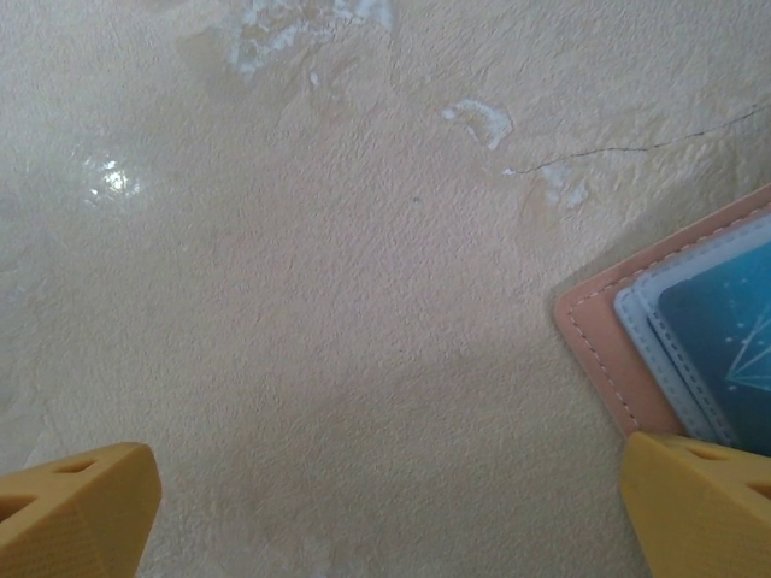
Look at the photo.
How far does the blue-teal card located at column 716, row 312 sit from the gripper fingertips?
2.6 inches
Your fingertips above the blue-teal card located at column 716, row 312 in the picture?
no
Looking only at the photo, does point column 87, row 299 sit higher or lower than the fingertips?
higher
